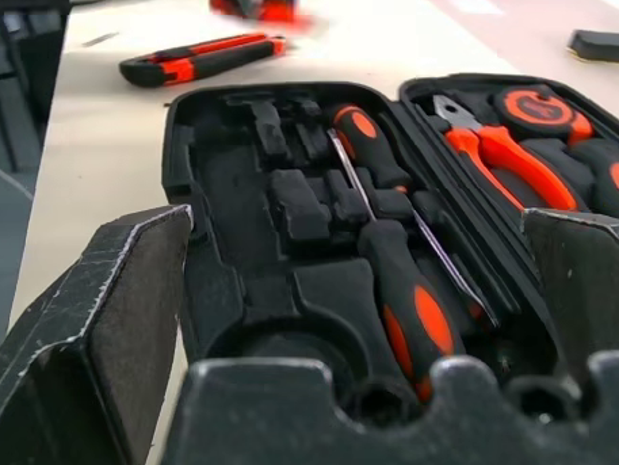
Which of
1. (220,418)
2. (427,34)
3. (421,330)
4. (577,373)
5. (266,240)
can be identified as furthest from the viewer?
(427,34)

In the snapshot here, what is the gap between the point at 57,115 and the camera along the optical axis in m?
0.350

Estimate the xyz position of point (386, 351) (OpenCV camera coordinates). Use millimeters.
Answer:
(30, 45, 205)

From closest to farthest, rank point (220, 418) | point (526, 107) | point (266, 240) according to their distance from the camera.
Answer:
point (220, 418) < point (266, 240) < point (526, 107)

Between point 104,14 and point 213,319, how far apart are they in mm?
403

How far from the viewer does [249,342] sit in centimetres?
21.2

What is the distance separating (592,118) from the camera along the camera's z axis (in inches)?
14.02

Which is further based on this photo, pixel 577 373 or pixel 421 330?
pixel 421 330

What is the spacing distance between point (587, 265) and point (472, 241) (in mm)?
179

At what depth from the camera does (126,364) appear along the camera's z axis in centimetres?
6.8

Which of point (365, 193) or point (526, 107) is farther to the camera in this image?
point (526, 107)

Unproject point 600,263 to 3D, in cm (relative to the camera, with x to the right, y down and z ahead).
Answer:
(4.2, 0.4, 7.5)

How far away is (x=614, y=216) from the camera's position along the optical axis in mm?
273

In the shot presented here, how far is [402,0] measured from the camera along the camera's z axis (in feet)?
2.016

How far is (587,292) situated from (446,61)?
446 mm

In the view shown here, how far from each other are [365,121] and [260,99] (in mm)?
69

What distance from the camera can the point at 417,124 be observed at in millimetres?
326

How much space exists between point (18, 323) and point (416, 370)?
165 millimetres

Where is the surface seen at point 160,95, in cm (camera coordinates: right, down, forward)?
(-10.7, -9.9, 38.3)

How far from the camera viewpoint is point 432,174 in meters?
0.290

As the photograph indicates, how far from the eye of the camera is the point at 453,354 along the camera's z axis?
8.08 inches

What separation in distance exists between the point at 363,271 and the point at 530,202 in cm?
10.9
